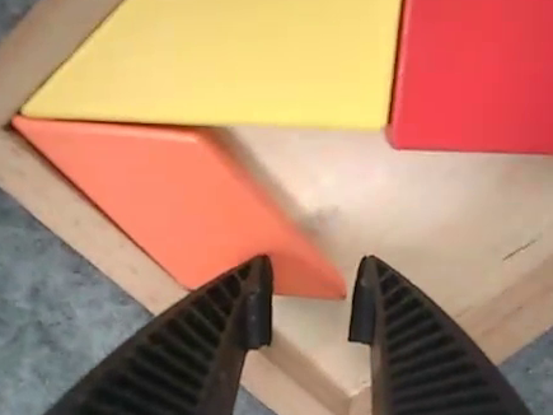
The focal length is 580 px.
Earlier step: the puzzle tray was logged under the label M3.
What's the depth to the yellow triangle near (262, 21)? Round it. -> 11cm
Find the depth of the point near (515, 21). Round it. -> 11cm
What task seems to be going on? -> Assembling a shape puzzle
camera to the surface at (66, 413) distance pls
Round it. -> 8cm
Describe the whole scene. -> A light wooden tray holding yellow, orange and red flat pieces sits on a mottled grey surface. Part of the tray is still empty. Two black ridged gripper fingers reach in from the bottom, near the orange piece.
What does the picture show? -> A black gripper is over a partly filled wooden puzzle tray with colourful flat pieces.
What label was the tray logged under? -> M3
